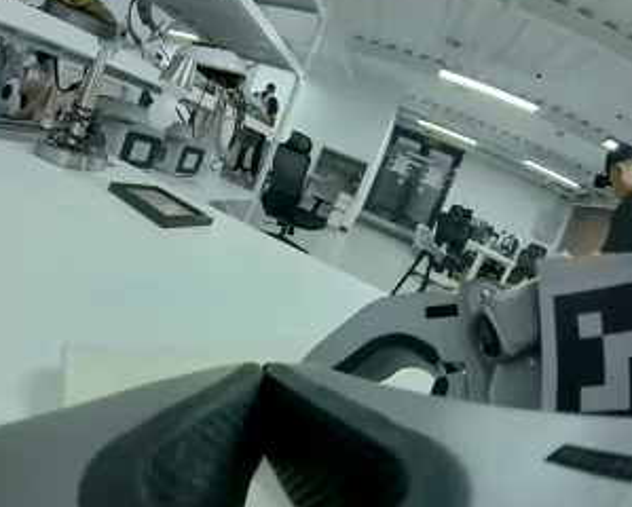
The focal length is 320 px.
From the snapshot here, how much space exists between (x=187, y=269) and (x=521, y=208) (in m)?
5.546

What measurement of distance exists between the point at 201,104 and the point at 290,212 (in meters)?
1.830

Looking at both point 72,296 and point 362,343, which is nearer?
point 362,343

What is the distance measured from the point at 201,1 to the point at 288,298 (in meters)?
1.286

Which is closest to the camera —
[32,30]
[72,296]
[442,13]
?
[72,296]

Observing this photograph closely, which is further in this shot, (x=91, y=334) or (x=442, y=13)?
(x=442, y=13)

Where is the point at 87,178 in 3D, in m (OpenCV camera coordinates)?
(-0.388, -0.120, 0.447)

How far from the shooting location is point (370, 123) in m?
4.182

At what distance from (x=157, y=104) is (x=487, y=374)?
1.703ft

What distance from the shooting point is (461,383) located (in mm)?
142

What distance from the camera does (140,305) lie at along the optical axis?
242 mm

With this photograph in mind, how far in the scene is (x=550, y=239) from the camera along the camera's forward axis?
474.3cm

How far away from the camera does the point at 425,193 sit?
15.078 feet

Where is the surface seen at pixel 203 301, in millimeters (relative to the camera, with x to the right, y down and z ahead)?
(-107, 48, 297)

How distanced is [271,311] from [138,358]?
185 millimetres

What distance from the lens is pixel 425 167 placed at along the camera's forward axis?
4513 mm

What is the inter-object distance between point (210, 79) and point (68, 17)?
1.848ft

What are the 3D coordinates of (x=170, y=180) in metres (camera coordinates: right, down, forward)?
(-0.616, -0.302, 1.230)

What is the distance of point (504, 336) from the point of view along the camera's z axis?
0.117 m

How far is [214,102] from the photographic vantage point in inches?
41.82

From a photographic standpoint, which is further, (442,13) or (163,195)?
(442,13)

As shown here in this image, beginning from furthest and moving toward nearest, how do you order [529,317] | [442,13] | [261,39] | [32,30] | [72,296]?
1. [442,13]
2. [261,39]
3. [32,30]
4. [72,296]
5. [529,317]

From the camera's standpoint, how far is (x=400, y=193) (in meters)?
4.636
